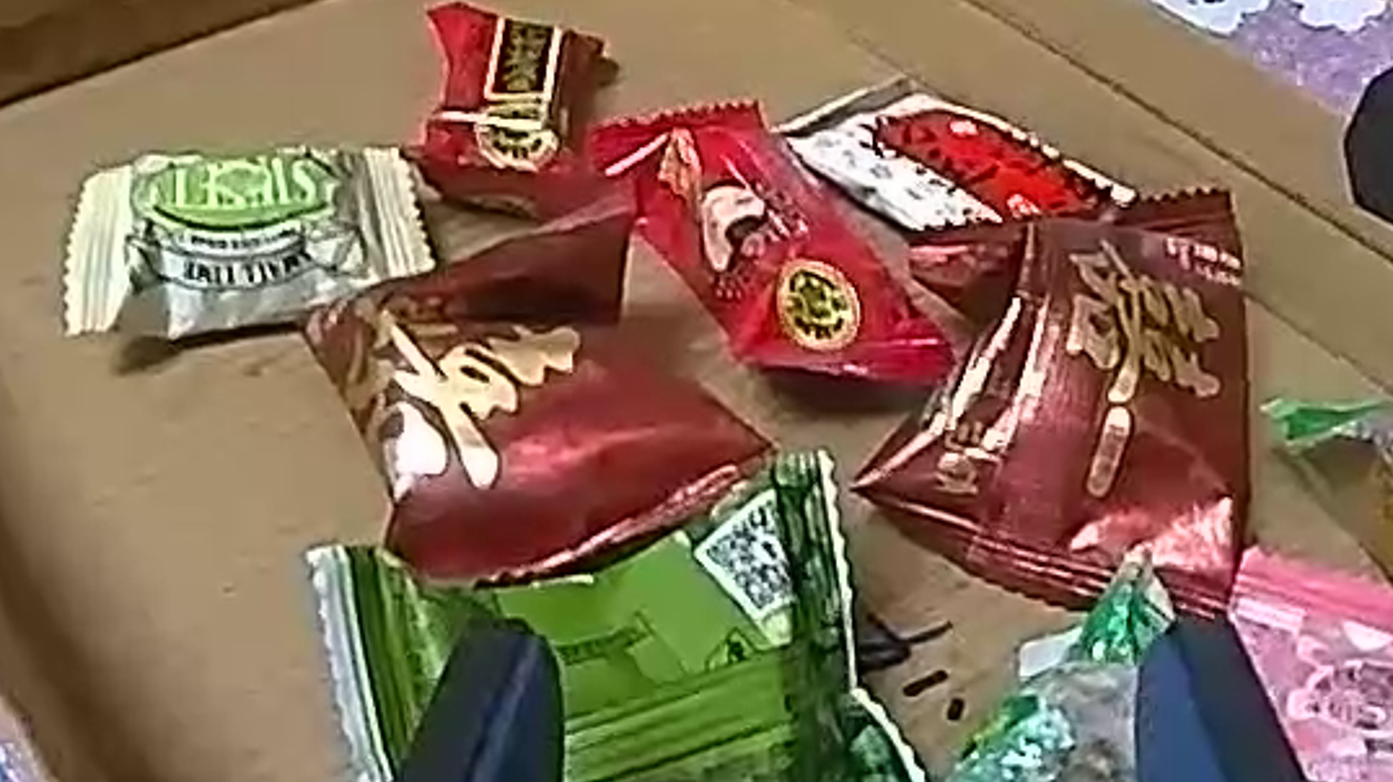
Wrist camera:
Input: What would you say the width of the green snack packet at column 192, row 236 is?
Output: 2.5 cm.
